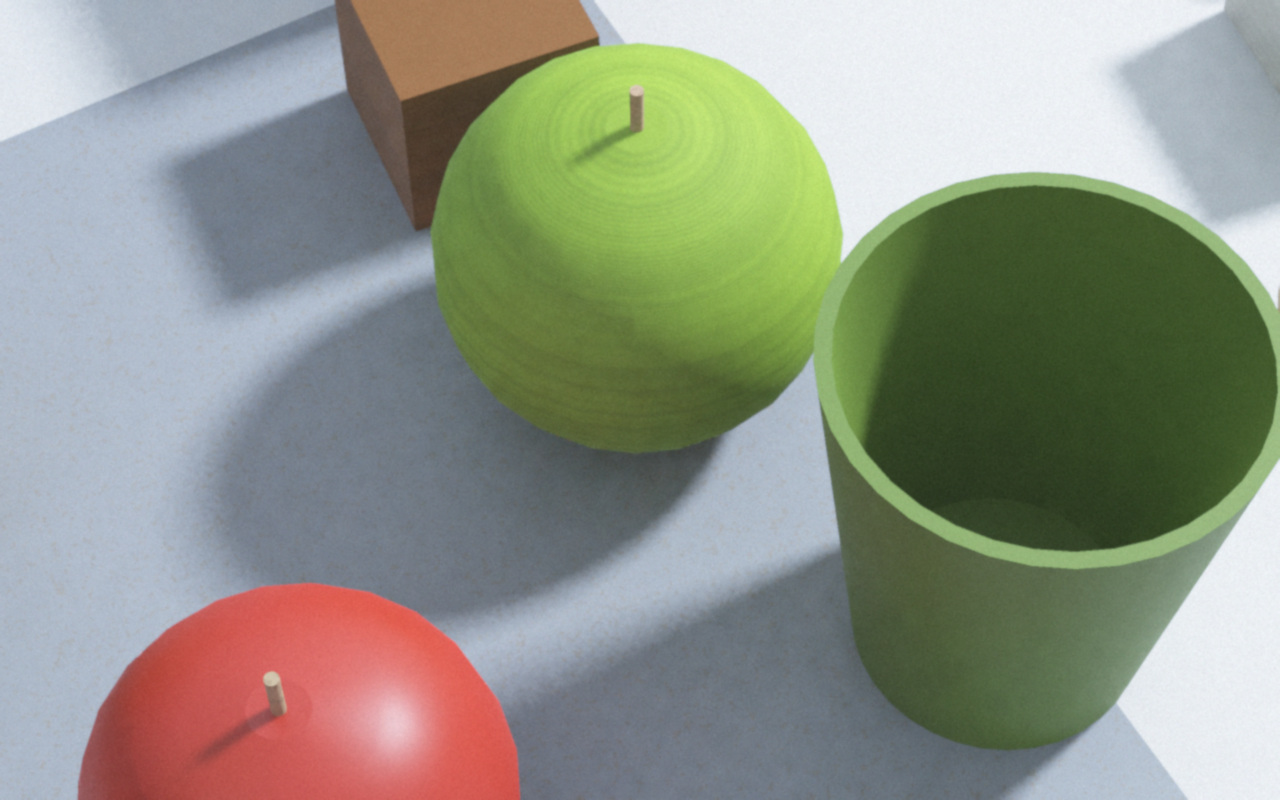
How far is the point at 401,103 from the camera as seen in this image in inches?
20.86

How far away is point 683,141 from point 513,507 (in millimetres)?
85

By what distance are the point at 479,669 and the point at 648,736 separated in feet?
0.113

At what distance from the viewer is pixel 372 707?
16.89 inches

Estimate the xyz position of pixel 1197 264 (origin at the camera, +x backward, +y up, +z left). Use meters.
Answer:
(-0.458, 0.023, -0.094)

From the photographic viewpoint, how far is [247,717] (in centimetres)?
42.6

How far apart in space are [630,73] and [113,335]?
126 mm

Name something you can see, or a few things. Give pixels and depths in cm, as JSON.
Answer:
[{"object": "cup", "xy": [1038, 435], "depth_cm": 50.8}]

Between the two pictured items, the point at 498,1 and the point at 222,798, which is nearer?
the point at 222,798

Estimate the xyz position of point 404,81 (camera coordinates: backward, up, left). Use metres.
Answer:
(-0.532, 0.062, 0.046)

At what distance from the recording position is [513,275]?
1.593ft

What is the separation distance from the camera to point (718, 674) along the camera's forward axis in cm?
50.7

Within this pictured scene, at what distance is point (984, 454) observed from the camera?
513mm

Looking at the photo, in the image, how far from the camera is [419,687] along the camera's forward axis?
435mm

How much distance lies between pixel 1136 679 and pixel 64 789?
0.198 metres

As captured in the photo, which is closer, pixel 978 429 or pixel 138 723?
pixel 138 723

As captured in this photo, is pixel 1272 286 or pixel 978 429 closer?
pixel 978 429

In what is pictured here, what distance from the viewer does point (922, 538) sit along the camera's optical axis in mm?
428
